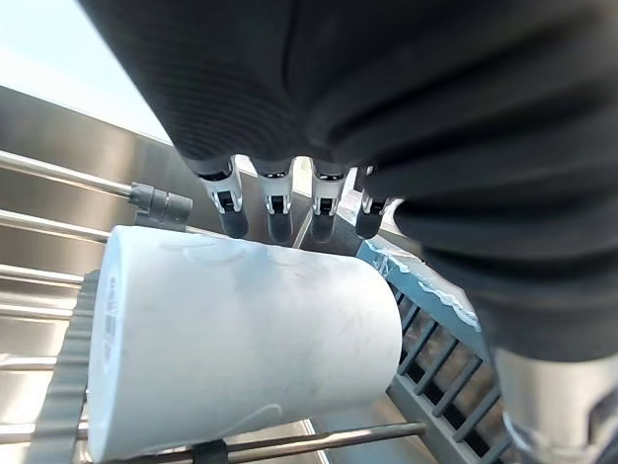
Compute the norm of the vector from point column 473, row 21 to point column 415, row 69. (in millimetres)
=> A straight line from point column 473, row 21 to point column 415, row 69 would be 10 millimetres long.
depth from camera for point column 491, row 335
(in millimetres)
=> The picture puts point column 491, row 335 at a depth of 68 millimetres.
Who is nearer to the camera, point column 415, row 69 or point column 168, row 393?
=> Of point column 415, row 69 and point column 168, row 393, the lower depth value goes to point column 415, row 69.
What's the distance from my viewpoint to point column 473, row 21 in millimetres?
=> From the lens, point column 473, row 21 is about 44 millimetres away.
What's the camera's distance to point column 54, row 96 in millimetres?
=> Point column 54, row 96 sits 272 millimetres from the camera.
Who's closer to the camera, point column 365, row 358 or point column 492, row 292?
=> Checking point column 365, row 358 against point column 492, row 292, the one with less depth is point column 492, row 292.
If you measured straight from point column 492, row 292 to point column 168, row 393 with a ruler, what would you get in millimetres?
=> A straight line from point column 492, row 292 to point column 168, row 393 would be 81 millimetres long.
